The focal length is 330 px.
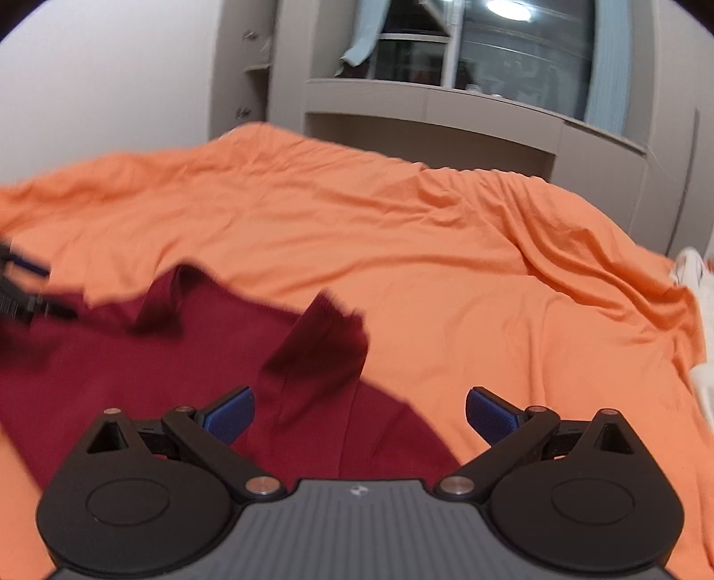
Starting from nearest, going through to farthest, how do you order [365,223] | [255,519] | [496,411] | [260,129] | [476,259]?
[255,519] < [496,411] < [476,259] < [365,223] < [260,129]

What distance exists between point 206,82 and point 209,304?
1.915 meters

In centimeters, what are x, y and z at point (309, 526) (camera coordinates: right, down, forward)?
(-0.9, 3.5, 4.5)

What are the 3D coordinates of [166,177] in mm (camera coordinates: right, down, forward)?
(-576, -395, 797)

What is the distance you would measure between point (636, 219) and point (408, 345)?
159.5 cm

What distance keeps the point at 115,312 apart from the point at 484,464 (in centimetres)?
36.7

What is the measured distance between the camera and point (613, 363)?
308 millimetres

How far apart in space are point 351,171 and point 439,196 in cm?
29.7

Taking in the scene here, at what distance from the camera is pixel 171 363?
0.821 feet

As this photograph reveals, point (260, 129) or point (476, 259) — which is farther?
point (260, 129)

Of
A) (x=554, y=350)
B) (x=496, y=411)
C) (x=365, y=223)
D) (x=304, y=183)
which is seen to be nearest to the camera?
(x=496, y=411)

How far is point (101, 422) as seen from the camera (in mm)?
68

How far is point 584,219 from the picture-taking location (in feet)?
1.782

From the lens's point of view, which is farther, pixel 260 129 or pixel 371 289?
pixel 260 129

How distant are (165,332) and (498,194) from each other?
67.5 centimetres

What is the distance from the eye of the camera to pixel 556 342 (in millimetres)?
347

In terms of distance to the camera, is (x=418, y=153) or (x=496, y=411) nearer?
(x=496, y=411)

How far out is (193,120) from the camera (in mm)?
1532

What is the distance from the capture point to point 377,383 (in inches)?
11.43

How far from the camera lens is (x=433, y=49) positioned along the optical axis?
174.1 centimetres

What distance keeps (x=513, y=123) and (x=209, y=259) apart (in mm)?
1455

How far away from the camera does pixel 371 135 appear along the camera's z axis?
1.700m

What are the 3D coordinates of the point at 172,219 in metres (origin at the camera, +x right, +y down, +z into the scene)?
(-0.399, -0.193, 0.598)
